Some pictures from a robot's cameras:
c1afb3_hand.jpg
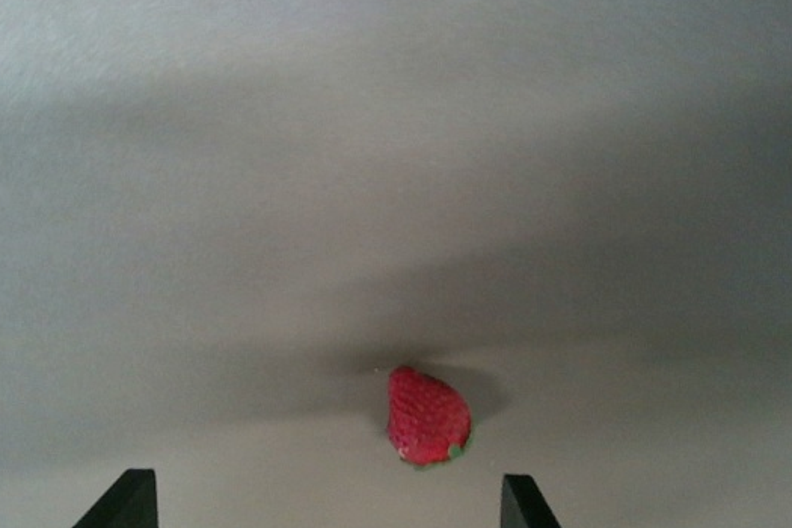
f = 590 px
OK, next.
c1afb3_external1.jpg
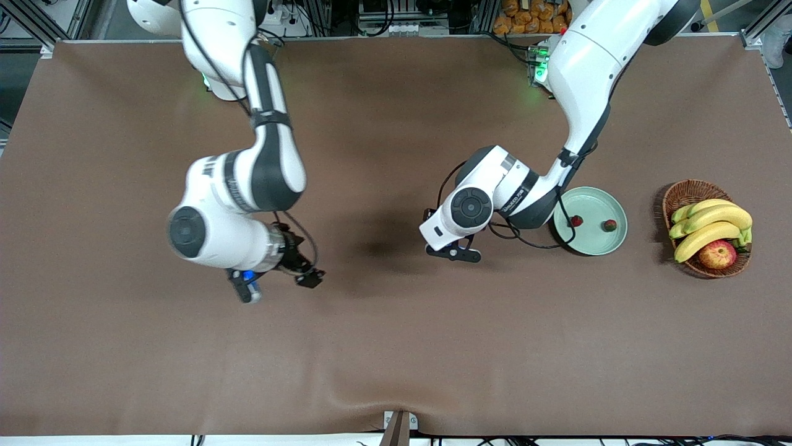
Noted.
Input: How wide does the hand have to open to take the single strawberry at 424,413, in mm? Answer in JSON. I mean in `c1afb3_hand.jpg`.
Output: {"estimate_mm": 30}
